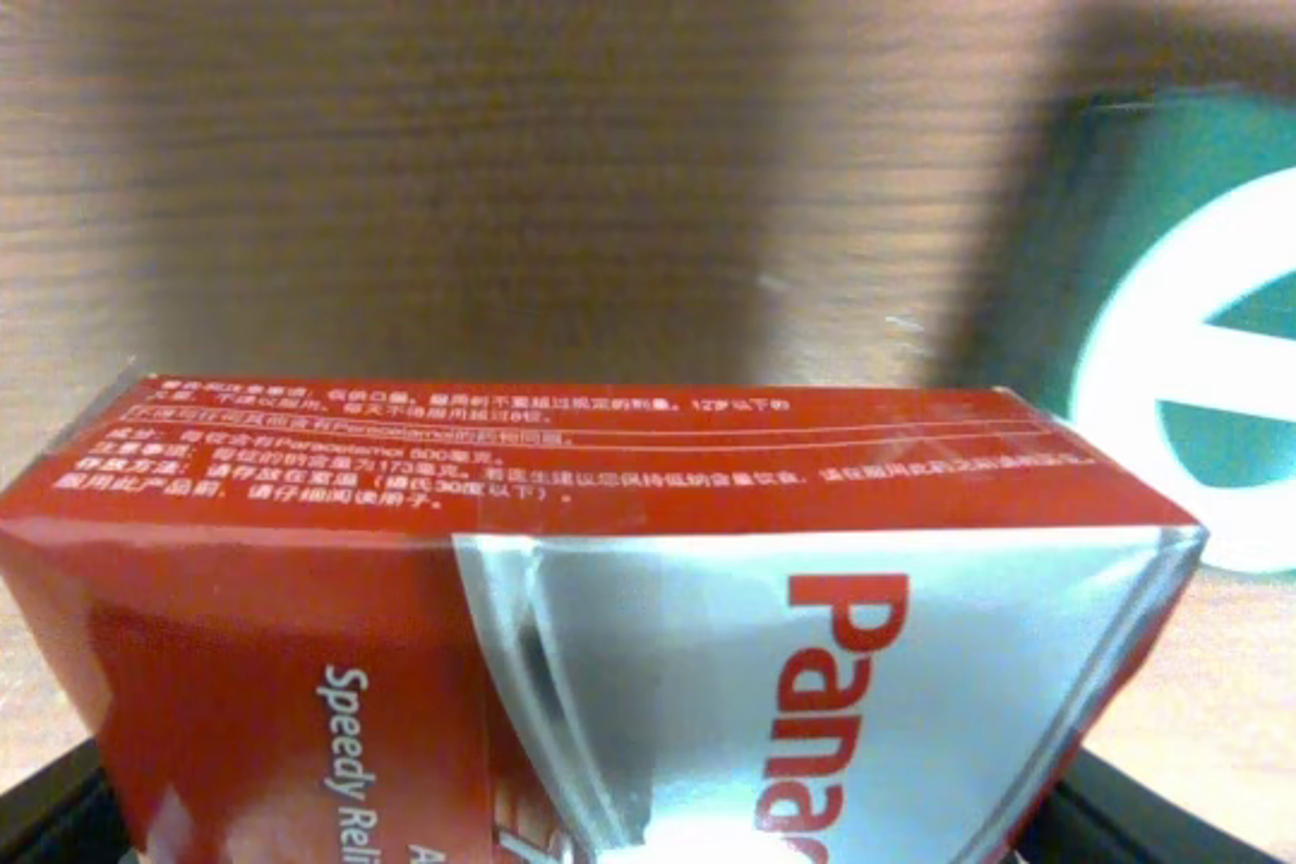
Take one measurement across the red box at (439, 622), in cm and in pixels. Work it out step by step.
Physical span ≈ 8.0 cm
Edge pixels: (28, 617), (1156, 631)
Apparent span = √((1156 − 28)² + (631 − 617)²) = 1128 px
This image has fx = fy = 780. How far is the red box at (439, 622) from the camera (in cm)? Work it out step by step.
Depth = focal length × physical span ÷ apparent span = 780 × 8.0 ÷ 1128 = 5.5 cm
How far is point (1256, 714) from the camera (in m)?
0.162
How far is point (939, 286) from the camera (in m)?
0.123
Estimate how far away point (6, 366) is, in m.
0.119
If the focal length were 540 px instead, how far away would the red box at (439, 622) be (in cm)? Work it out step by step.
Depth = focal length × physical span ÷ apparent span = 540 × 8.0 ÷ 1128 = 3.8 cm
